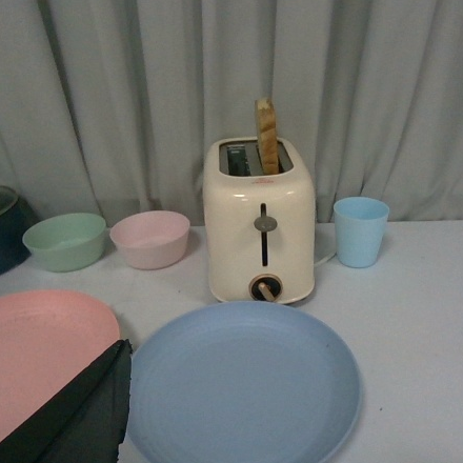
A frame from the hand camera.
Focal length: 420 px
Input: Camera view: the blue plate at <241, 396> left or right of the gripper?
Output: left
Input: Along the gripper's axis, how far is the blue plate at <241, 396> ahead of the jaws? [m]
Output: 0.202
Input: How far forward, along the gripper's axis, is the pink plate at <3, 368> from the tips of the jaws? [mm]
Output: 240
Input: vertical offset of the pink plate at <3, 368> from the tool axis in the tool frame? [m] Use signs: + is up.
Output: -0.261
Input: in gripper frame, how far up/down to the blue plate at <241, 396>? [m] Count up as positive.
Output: -0.256
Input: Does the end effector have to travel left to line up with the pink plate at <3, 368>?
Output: yes
